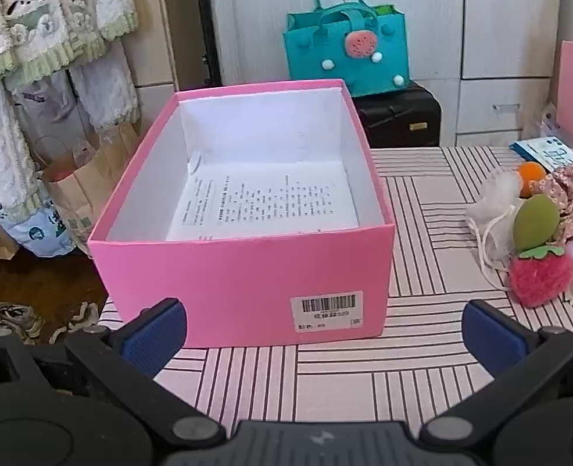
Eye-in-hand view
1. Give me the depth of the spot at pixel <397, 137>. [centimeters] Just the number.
103.1
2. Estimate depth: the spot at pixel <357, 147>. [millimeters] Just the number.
392
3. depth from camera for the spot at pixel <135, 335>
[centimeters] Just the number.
11.2
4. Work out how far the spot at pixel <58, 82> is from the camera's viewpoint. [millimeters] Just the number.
1187
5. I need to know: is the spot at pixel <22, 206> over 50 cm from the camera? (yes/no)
Yes.
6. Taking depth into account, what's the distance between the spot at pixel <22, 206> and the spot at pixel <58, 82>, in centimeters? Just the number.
52.2
